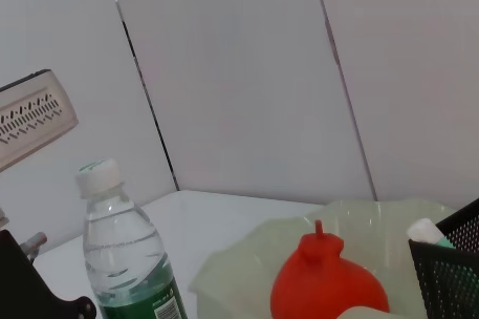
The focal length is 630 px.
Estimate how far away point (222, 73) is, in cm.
85.0
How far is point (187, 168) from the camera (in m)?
1.013
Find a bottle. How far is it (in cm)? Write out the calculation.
Location: (128, 266)
Opposite edges: (93, 290), (169, 265)
Span in pixels = sqrt((169 - 93)^2 + (290 - 265)^2) = 80 px
Actual span: about 5.9 cm
Depth = focal length * actual span / span in pixels = 630 * 5.9 / 80 = 46.5 cm
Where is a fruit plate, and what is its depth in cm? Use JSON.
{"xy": [233, 281], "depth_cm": 53.9}
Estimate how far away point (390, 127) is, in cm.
65.3
